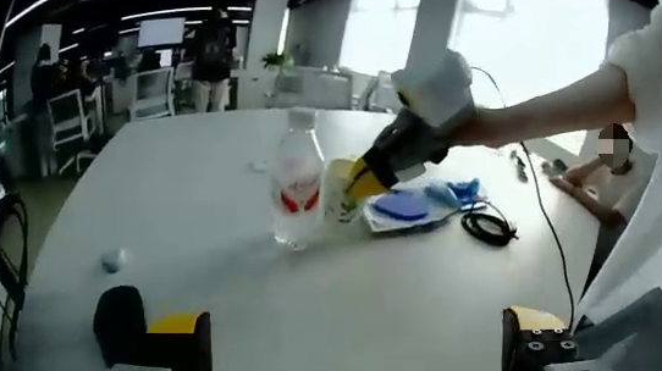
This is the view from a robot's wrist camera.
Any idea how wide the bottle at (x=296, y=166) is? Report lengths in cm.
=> 5.5cm
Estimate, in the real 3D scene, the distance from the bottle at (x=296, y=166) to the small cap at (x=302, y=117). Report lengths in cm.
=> 5.2cm
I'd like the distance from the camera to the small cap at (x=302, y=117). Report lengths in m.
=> 0.251m
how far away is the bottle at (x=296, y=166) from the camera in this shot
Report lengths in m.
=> 0.267m
